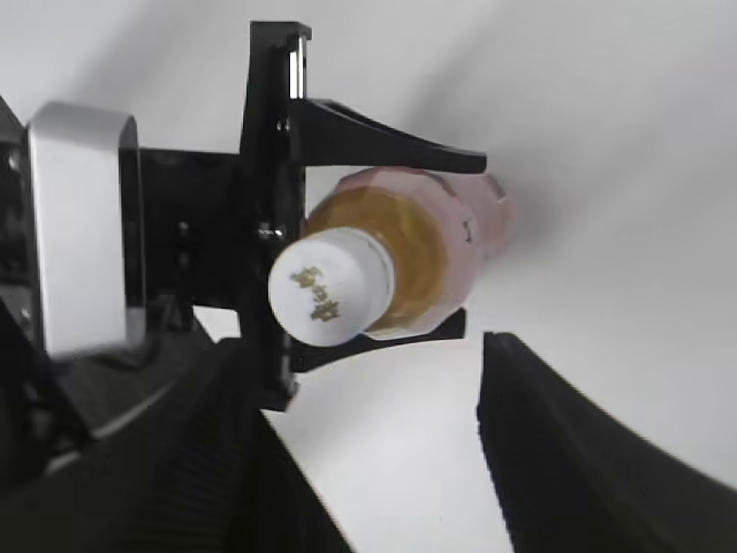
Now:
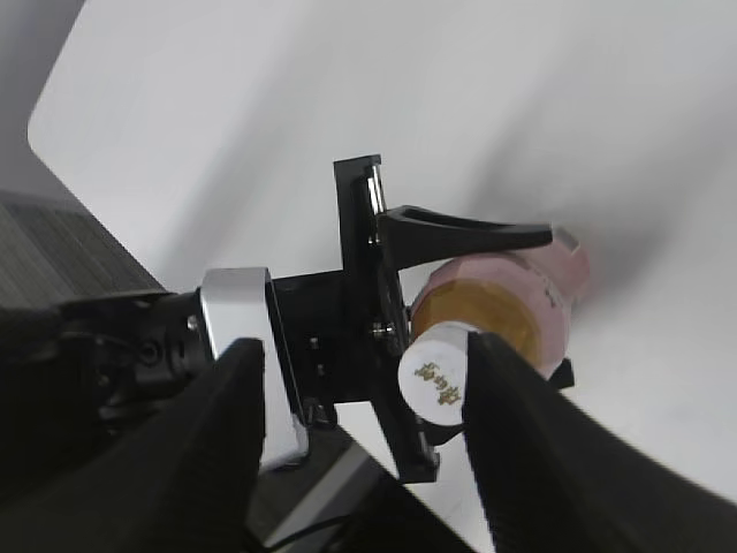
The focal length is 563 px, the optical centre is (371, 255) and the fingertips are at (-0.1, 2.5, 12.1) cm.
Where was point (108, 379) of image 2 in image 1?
out of view
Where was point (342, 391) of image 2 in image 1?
[207, 293]
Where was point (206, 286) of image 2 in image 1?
[42, 119]
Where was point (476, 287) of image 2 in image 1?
[389, 199]
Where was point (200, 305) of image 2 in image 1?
[29, 145]
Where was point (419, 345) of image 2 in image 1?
[303, 245]
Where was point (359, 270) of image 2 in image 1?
[258, 157]
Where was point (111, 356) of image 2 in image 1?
out of view
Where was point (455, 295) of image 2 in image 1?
[363, 204]
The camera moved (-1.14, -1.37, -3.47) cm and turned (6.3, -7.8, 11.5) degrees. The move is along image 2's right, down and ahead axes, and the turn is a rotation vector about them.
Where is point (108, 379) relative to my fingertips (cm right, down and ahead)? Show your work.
Match in image 1: out of view, so can't triangulate
Estimated depth ≈ 26.8 cm
Right of the camera ≈ -12.3 cm
Down from the camera ≈ 5.8 cm
From the fingertips = (right, down, depth) - fingertips = (-12.3, 5.8, 26.8) - (-0.1, 2.5, 12.1) = (-12.2, 3.3, 14.7) cm
Is that point where the fingertips would close? no
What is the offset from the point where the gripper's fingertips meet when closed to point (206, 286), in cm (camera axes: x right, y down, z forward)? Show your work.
Match in image 1: (42, 119)
Lens distortion: small
Without the rotation = (42, 119) rotated by (-6.3, 7.8, -11.5) degrees = (129, 245)
Shift in x = 129 - 206 = -77 px
Pixels from centre = 129 - 371 = -242 px
Depth = (focal length · move right - pixels from centre · move ahead) / shift = (563 · (-1.14) - (-242) · (-3.47)) / (-77) = (-641.82 - 839.74) / (-77) = -1481.56 / (-77) = 19.2 cm
Right of the camera = (x - centre x) · depth / focal length = (206 - 371) · 19.2 / 563 = -5.6 cm
Down from the camera = (y - centre y) · depth / focal length = (286 - 255) · 19.2 / 563 = 1.1 cm
From the fingertips = (right, down, depth) - fingertips = (-5.6, 1.1, 19.2) - (-0.1, 2.5, 12.1) = (-5.5, -1.4, 7.1) cm
Is that point where the fingertips would close? no
